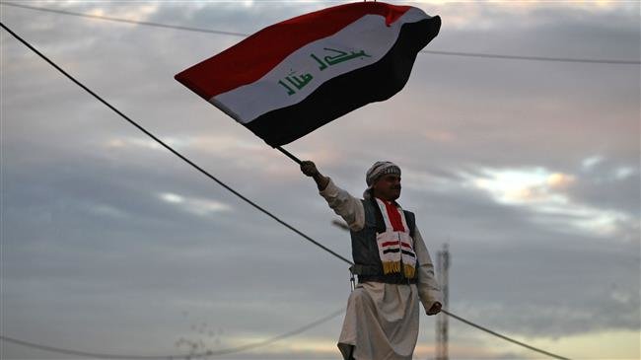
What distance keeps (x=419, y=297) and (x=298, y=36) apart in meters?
2.93

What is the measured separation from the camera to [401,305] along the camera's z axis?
13188mm

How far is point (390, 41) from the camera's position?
47.0 ft

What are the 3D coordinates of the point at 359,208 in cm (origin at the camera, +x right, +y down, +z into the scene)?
(36, 27, 1311)

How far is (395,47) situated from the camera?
47.0 ft

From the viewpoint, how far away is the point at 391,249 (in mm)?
13148

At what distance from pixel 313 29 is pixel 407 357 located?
353cm

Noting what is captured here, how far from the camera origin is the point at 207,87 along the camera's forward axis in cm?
1356

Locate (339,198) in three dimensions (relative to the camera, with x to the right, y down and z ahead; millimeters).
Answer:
(176, 171, 12875)

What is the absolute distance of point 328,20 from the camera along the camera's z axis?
14.4 metres

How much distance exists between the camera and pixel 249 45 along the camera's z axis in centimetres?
1407

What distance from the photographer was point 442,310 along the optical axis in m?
13.8

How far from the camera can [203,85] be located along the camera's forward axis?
13539mm

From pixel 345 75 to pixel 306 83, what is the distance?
1.42 feet

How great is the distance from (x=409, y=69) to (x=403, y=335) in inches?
115

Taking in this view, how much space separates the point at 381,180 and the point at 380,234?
1.79ft

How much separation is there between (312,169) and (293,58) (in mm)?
1885

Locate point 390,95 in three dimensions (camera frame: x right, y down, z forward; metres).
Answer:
(0.70, -0.86, 14.25)
